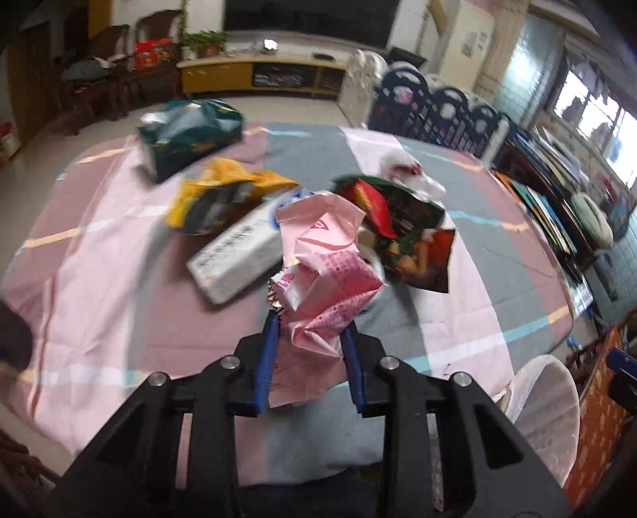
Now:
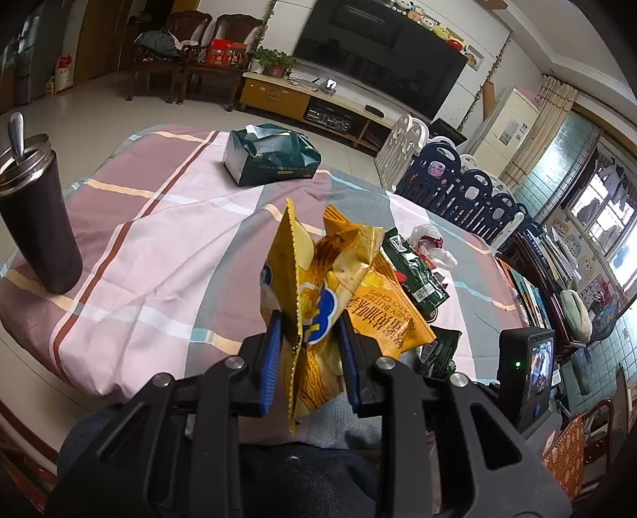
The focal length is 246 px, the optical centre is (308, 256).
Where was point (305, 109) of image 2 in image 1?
[251, 77]
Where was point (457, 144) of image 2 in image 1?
[418, 66]
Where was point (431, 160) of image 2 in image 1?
[395, 88]
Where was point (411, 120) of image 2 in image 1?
[362, 54]
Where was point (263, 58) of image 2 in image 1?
[192, 43]
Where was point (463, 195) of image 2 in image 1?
[438, 115]
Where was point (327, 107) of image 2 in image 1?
[273, 67]
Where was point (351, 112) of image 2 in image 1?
[298, 64]
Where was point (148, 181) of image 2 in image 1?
[72, 219]
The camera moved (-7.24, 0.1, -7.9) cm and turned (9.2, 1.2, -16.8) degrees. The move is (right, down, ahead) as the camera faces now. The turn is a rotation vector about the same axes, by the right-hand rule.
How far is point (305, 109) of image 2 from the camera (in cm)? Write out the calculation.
Match in image 1: (251, 77)
Lens distortion: too large to triangulate
Estimated depth ≈ 193.9 cm
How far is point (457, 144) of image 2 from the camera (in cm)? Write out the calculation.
Match in image 1: (418, 66)
Lens distortion: too large to triangulate
Estimated depth ≈ 225.2 cm
